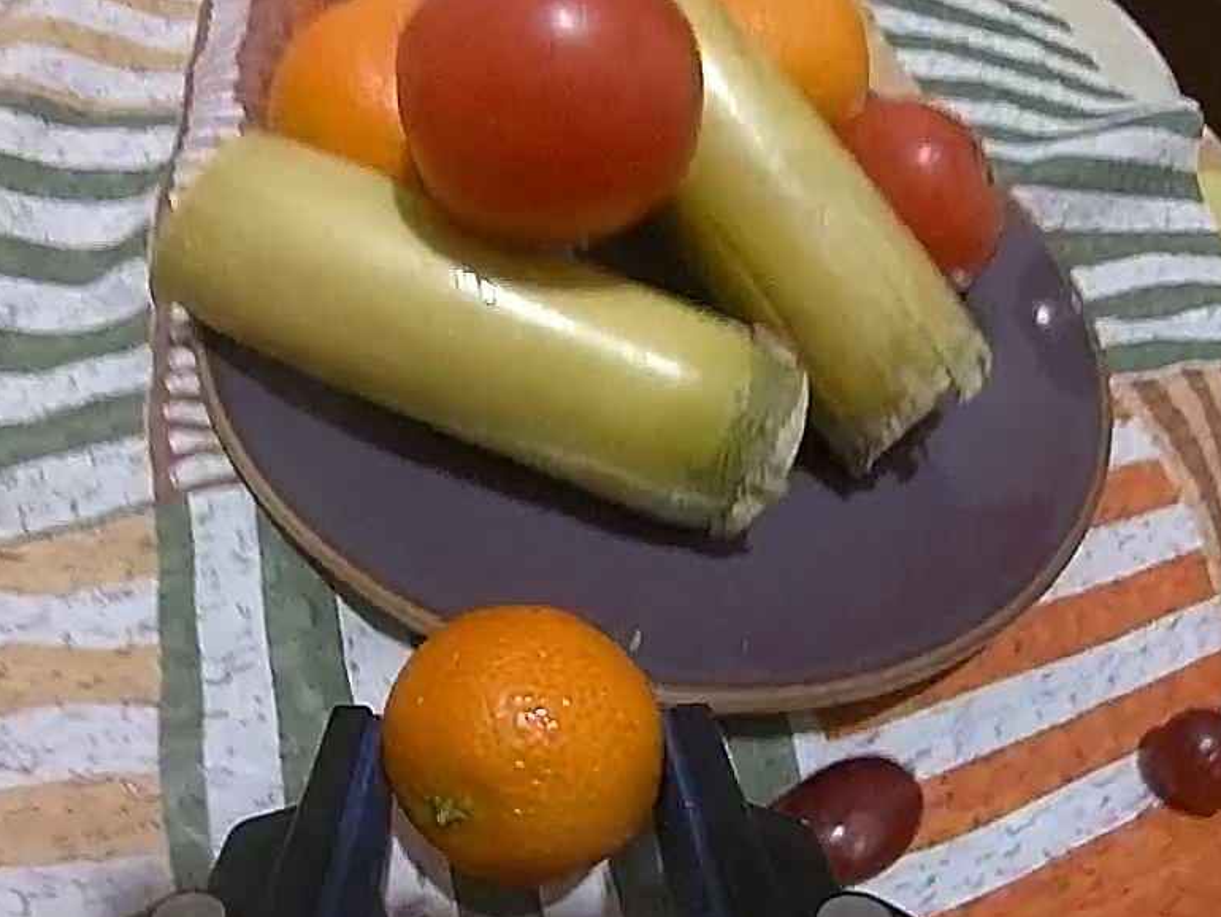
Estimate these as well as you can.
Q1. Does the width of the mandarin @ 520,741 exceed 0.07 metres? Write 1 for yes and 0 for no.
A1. 0

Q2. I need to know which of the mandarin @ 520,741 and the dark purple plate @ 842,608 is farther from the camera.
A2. dark purple plate

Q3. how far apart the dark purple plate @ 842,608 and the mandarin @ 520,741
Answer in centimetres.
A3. 7.9

